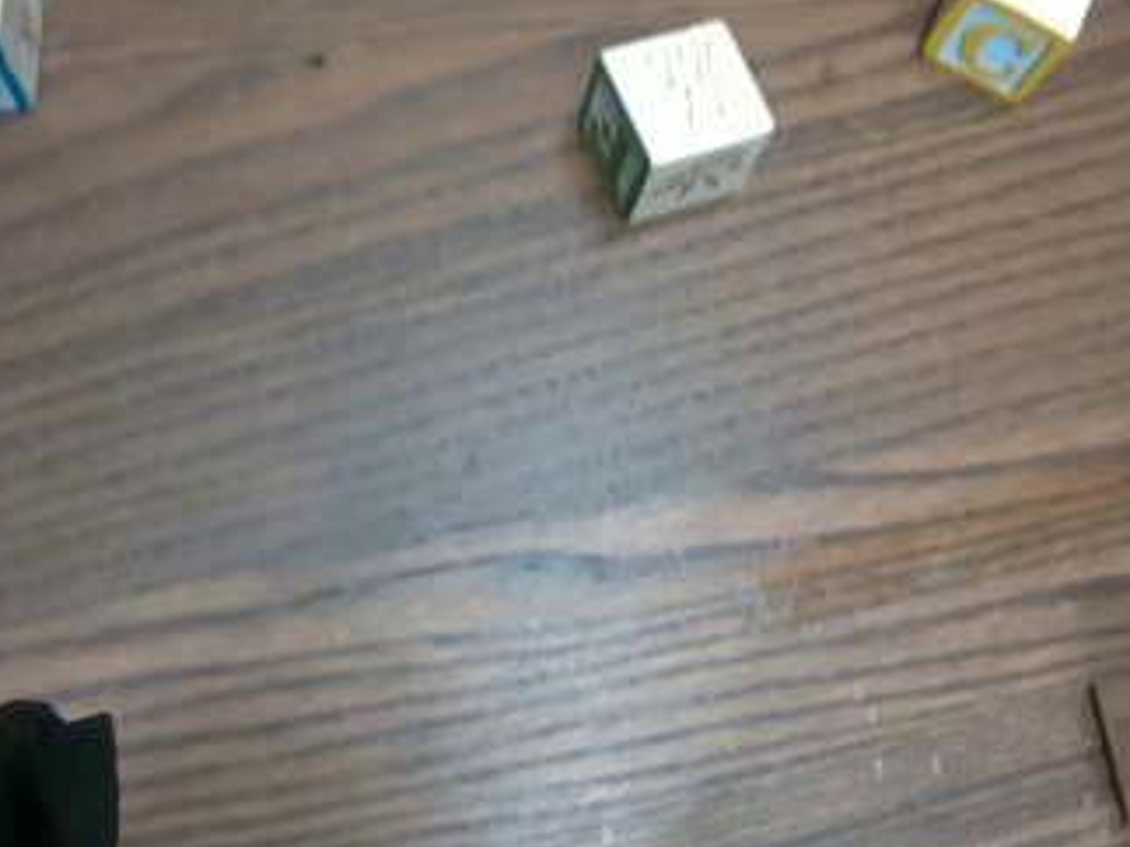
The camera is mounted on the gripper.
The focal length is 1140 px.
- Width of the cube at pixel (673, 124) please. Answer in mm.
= 40
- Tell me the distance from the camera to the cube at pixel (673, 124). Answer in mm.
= 244
